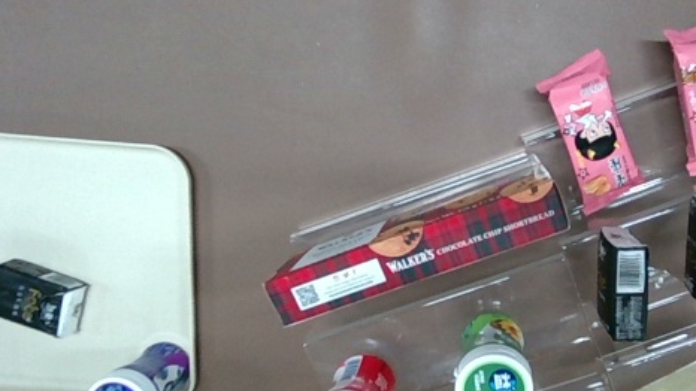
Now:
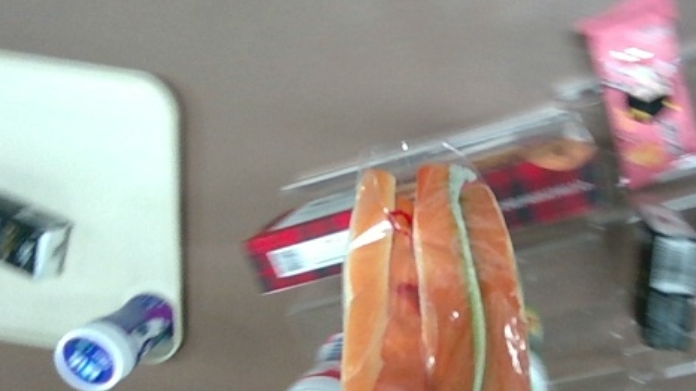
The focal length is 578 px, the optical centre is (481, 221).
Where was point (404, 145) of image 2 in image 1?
[395, 192]
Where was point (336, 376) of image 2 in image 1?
[356, 389]
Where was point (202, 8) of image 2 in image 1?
[211, 86]
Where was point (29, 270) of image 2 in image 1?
[52, 329]
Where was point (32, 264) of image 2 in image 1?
[55, 323]
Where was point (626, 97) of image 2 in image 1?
[576, 140]
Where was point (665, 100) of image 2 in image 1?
[608, 140]
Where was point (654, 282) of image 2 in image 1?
[613, 287]
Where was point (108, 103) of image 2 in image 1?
[125, 173]
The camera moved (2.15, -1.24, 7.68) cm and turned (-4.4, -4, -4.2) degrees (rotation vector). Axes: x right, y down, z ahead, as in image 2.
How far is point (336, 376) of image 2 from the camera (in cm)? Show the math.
Same point in image 1: (356, 389)
Lens distortion: small
With the camera's turn undone = (356, 389) rotated by (4.4, 4, 4.2) degrees = (390, 332)
Parallax in x = 390 - 336 = 54 px
Pixels from centre = 390 - 481 = -91 px
Depth = (focal length * move right - pixels from centre * move ahead) / parallax = (578 * 2.15 - (-91) * 7.68) / 54 = (1242.7 - (-698.88)) / 54 = 1941.58 / 54 = 36.0 cm
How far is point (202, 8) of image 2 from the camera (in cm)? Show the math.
Same point in image 1: (211, 86)
Lens distortion: small
With the camera's turn undone = (211, 86) rotated by (4.4, 4, 4.2) degrees = (265, 25)
Parallax in x = 265 - 202 = 63 px
Pixels from centre = 265 - 481 = -216 px
Depth = (focal length * move right - pixels from centre * move ahead) / parallax = (578 * 2.15 - (-216) * 7.68) / 63 = (1242.7 - (-1658.88)) / 63 = 2901.58 / 63 = 46.1 cm
